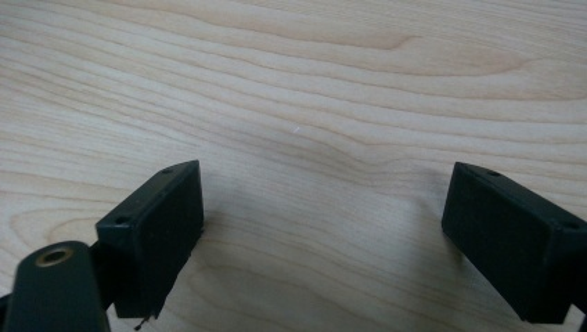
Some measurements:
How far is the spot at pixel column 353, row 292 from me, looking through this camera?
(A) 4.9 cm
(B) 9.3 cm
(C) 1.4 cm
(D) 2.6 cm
(B) 9.3 cm
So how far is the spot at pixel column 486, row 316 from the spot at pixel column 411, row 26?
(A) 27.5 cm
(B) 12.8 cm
(B) 12.8 cm
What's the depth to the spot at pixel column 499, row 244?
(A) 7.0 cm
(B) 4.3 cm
(A) 7.0 cm
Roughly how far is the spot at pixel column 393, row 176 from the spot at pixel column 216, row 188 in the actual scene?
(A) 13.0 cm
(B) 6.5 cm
(B) 6.5 cm
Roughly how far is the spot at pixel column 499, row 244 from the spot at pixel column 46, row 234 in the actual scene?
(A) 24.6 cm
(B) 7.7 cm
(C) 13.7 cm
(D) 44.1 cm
(C) 13.7 cm
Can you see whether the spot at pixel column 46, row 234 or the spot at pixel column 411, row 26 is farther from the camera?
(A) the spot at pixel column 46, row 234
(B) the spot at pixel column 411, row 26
(B) the spot at pixel column 411, row 26
